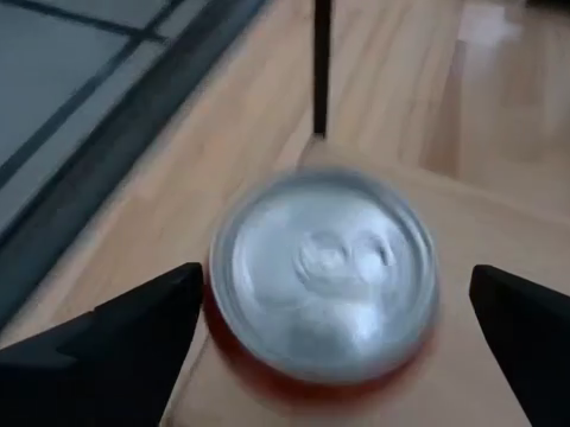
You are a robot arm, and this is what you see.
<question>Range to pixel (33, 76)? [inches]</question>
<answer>66.9in</answer>
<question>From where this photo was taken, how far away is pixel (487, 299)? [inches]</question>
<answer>3.8in</answer>
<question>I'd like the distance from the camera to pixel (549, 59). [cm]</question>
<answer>38.2cm</answer>
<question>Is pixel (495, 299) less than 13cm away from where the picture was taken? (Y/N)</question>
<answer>Y</answer>
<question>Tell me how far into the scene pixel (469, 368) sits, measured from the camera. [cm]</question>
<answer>18.8cm</answer>
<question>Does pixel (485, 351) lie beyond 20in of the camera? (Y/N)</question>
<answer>N</answer>
